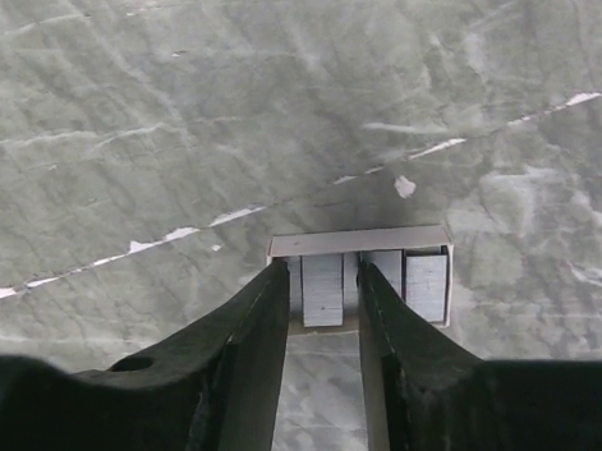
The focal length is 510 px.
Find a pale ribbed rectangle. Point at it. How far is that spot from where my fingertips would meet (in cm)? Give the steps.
Where the fingertips would meet: at (320, 275), depth ≈ 14.9 cm
Pale ribbed rectangle: at (322, 270), depth ≈ 14.7 cm
Forward = object depth - fingertip depth = 14.7 - 14.9 = -0.2 cm
Right of the fingertips ≈ 0.1 cm
Down from the fingertips ≈ -0.2 cm
Total distance = √(forward² + right² + down²) = √((-0.2)² + 0.1² + (-0.2)²) = 0.3 cm
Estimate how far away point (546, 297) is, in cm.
17.2
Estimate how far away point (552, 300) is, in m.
0.173
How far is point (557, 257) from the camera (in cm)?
16.6
